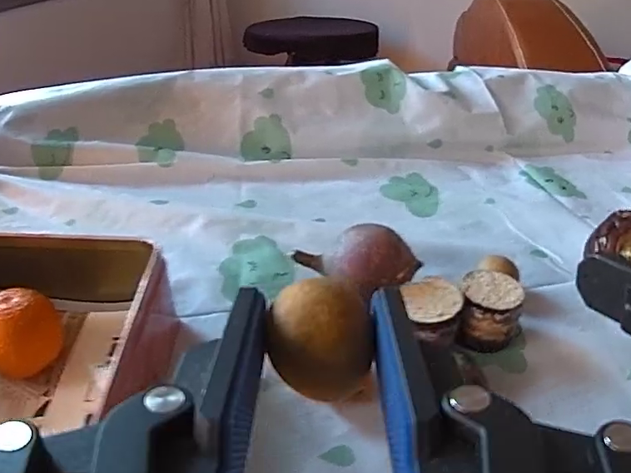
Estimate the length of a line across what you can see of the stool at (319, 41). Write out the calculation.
Actual size ≈ 57.2 cm
Edge pixels: (243, 41), (378, 41)
Size in the image = 378 − 243 = 135 px
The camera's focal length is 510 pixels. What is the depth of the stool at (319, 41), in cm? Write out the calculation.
Depth = focal length × actual size / size in the image = 510 × 57.2 / 135 = 216.1 cm
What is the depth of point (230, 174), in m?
0.400
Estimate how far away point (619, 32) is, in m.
2.233
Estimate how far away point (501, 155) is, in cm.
44.2
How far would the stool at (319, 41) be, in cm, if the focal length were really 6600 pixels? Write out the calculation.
Depth = focal length × actual size / size in the image = 6600 × 57.2 / 135 = 2796.4 cm
